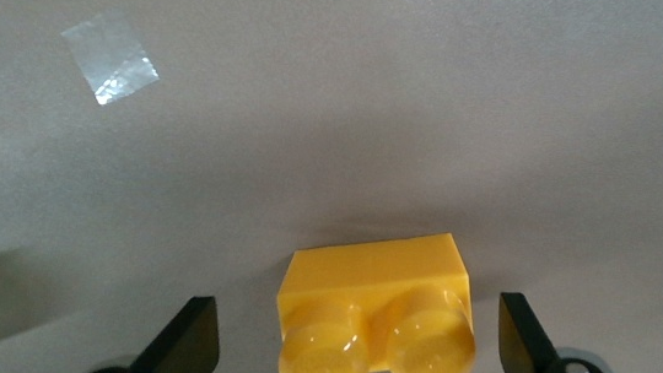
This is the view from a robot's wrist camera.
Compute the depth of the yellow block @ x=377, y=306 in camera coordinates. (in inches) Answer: 6.1 inches.
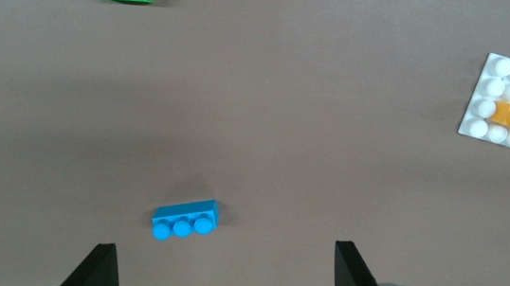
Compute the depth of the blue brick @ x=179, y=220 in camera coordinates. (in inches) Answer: 21.9 inches.
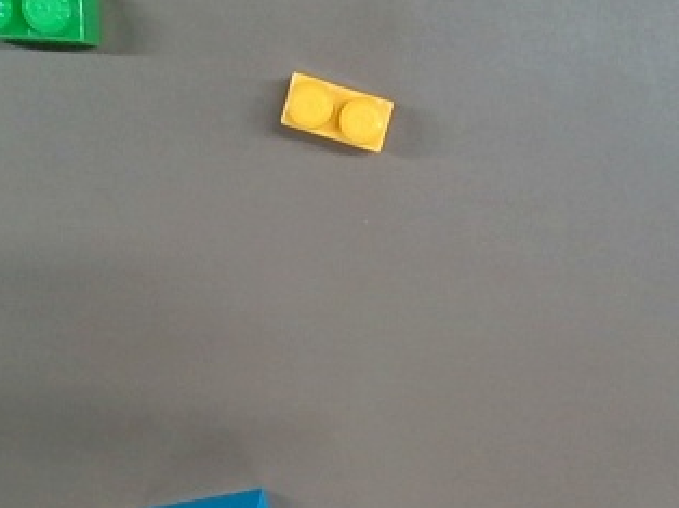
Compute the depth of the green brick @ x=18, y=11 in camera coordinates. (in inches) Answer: 18.3 inches.
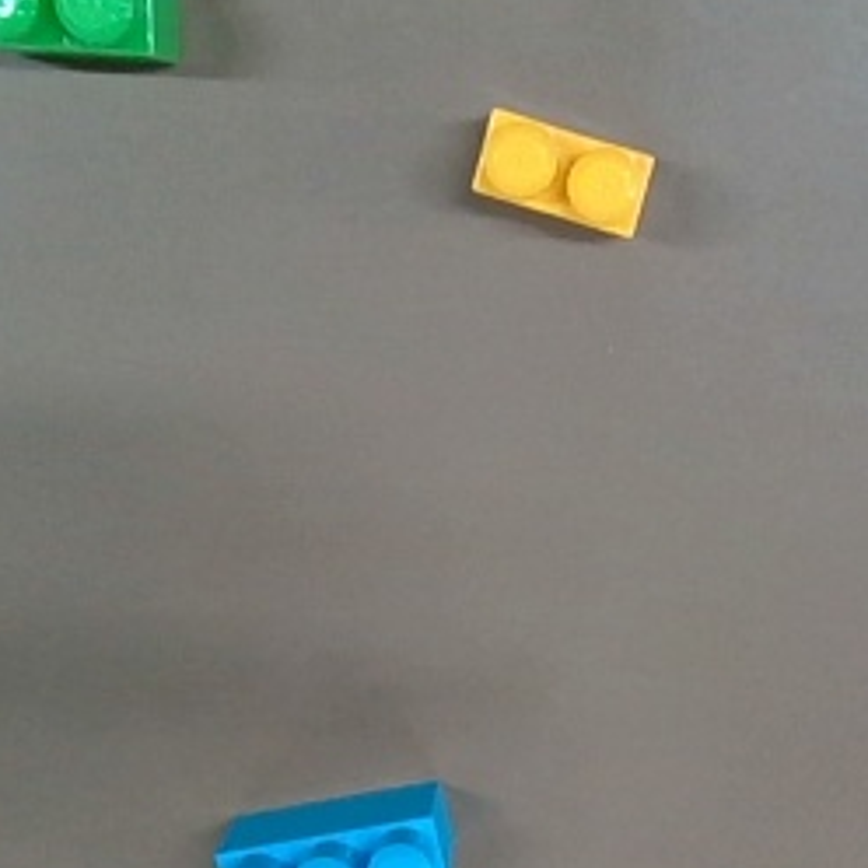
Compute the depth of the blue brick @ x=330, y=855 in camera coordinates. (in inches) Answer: 22.9 inches.
